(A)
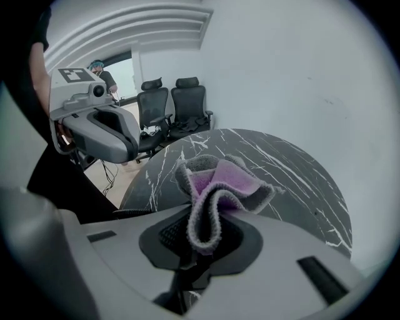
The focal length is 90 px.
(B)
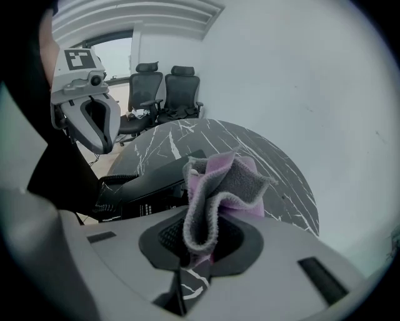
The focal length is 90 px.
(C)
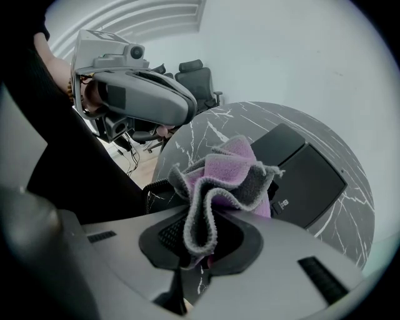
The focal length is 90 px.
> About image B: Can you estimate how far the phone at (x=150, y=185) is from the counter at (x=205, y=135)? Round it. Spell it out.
thirteen inches
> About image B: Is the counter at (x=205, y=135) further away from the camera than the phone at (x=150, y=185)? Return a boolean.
true
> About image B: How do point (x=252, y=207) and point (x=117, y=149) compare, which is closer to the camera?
point (x=252, y=207)
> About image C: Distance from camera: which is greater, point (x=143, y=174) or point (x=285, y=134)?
point (x=143, y=174)
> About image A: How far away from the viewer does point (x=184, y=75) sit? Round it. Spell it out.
forty-six inches
